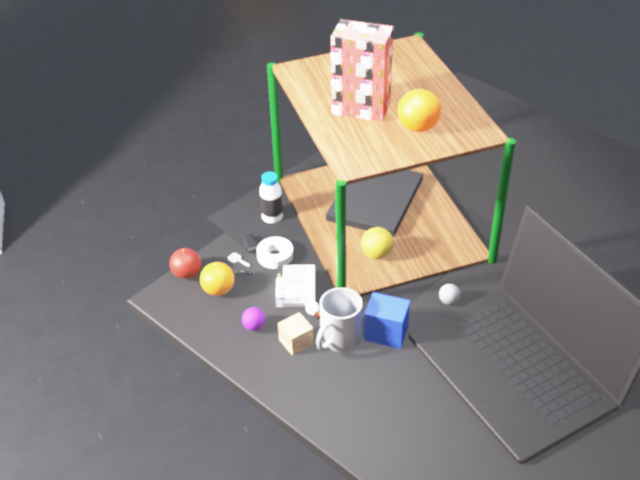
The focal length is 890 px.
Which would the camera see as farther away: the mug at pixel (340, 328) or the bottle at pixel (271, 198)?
bottle
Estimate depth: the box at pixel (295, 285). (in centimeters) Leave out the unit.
170
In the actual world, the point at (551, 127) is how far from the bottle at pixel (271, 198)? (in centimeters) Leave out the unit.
72
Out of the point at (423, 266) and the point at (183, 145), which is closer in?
point at (423, 266)
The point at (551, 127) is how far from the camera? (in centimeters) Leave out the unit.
211
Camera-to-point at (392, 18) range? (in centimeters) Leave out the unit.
382
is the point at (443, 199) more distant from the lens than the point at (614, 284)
yes
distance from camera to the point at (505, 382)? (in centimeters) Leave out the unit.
155
